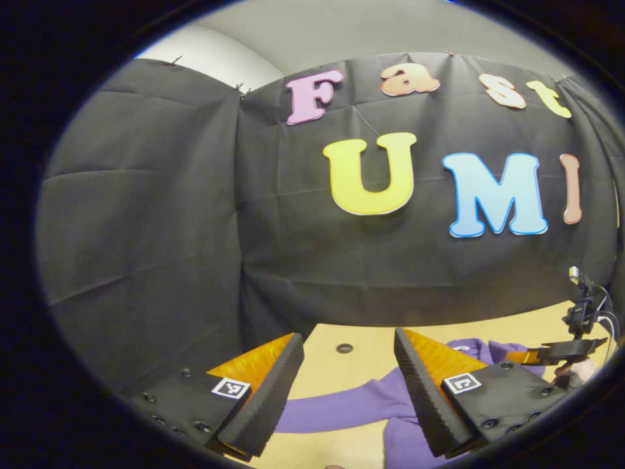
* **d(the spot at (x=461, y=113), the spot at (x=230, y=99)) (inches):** 51
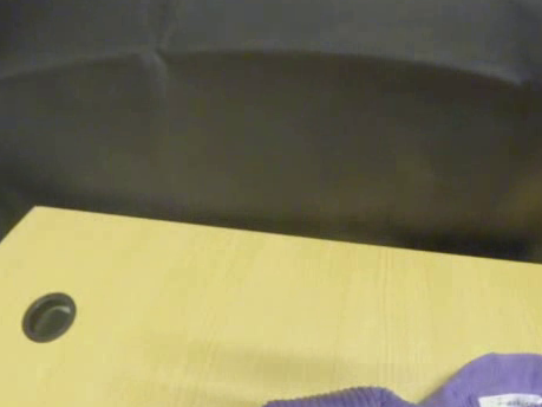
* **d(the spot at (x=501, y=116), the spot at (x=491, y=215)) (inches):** 5
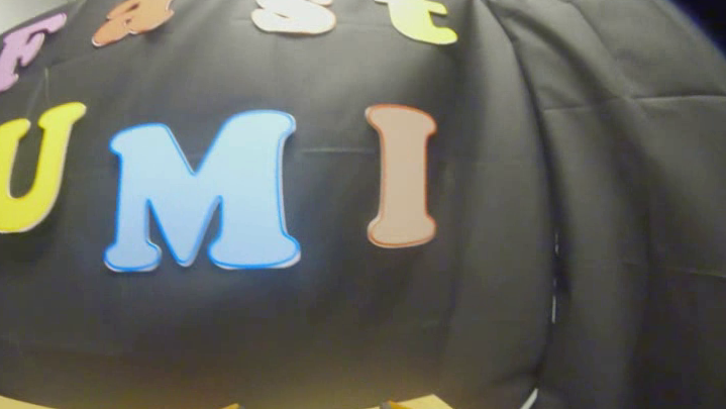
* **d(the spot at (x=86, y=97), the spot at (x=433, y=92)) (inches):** 32
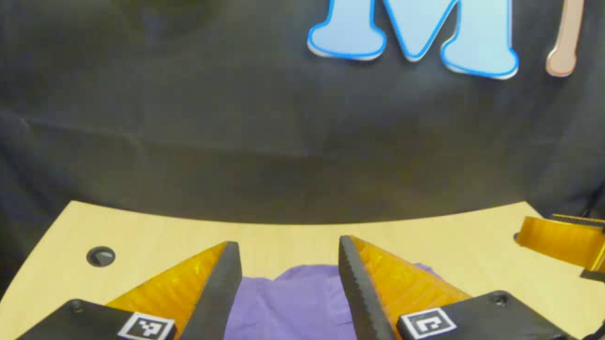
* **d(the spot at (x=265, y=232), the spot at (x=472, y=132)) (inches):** 20
